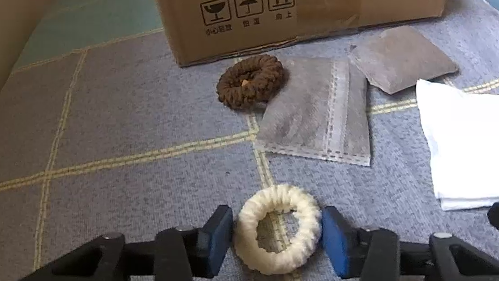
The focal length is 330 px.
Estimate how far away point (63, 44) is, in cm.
30.2
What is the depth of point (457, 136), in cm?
19.0
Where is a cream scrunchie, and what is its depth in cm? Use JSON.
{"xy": [283, 198], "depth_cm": 15.9}
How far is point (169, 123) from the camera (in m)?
0.218
